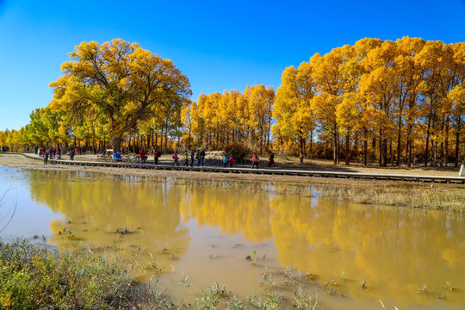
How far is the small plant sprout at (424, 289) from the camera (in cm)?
421.9
